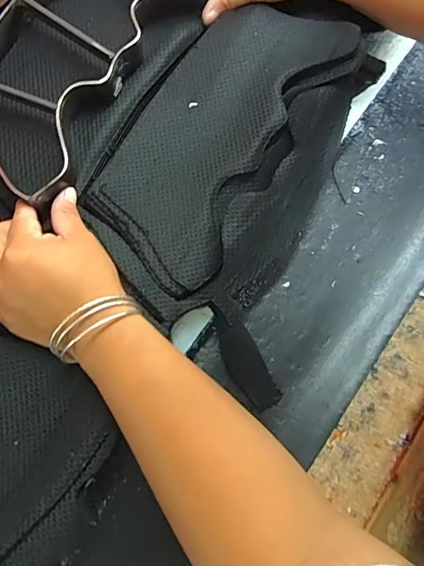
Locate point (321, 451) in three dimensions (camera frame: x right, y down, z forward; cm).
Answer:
(9.2, 13.8, 37.5)

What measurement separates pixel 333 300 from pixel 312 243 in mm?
59

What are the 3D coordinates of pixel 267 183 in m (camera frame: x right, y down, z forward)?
(0.047, -0.088, 0.351)

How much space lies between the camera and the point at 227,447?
27.0 centimetres

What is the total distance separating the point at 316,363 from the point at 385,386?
0.060 metres

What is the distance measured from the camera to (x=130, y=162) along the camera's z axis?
35.1cm

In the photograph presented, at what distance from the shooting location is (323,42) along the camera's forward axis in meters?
0.358

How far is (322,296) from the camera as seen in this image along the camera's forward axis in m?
0.406

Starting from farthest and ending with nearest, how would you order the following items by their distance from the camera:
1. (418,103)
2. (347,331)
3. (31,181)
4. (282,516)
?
(418,103) → (347,331) → (31,181) → (282,516)

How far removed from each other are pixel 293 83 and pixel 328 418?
0.959 ft

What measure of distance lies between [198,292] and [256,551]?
0.170 meters

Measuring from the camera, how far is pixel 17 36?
349 millimetres

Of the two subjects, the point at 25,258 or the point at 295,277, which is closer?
the point at 25,258

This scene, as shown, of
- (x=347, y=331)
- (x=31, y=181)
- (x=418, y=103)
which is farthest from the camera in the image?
(x=418, y=103)

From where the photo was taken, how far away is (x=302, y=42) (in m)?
0.357

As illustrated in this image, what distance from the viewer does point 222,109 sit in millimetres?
353

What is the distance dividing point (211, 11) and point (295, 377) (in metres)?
0.347

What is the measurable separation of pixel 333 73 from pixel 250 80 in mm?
73

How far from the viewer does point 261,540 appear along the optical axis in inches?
9.84

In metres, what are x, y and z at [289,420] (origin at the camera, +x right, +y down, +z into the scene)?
(0.066, 0.115, 0.379)

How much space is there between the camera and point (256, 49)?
0.356 meters

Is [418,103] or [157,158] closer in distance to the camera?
[157,158]

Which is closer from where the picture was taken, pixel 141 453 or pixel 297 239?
pixel 141 453
